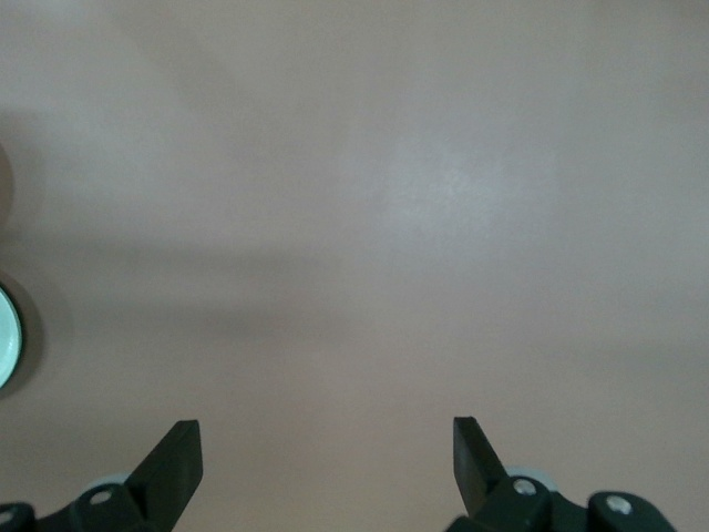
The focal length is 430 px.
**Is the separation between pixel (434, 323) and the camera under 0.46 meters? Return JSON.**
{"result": false}

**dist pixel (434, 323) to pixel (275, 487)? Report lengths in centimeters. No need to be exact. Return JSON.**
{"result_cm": 33}

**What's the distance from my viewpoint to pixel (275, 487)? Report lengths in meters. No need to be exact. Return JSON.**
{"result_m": 0.61}

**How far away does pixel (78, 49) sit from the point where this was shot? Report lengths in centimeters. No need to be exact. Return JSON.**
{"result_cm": 53}

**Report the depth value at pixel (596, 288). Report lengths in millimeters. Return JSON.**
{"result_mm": 593}

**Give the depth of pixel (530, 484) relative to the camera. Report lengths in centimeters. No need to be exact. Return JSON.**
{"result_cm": 10}

